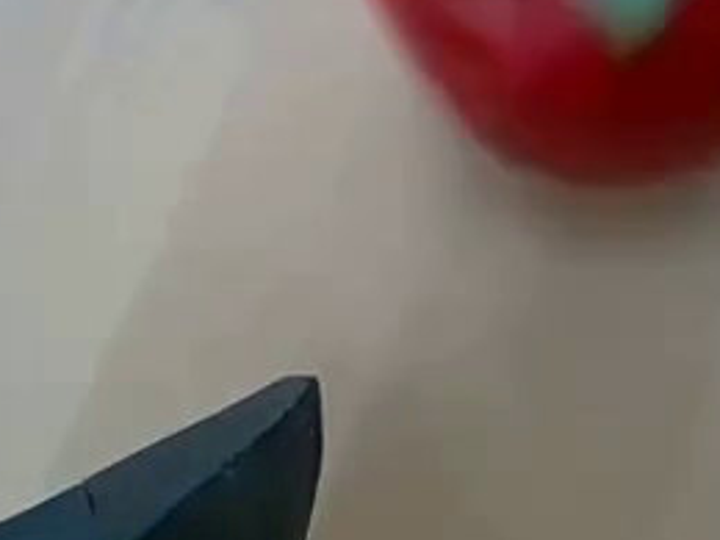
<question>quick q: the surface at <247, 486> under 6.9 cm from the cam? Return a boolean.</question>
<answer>False</answer>
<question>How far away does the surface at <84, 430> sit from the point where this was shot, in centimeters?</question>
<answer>Around 16.7 cm.</answer>
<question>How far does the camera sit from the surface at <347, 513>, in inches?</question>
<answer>Around 6.2 in.</answer>
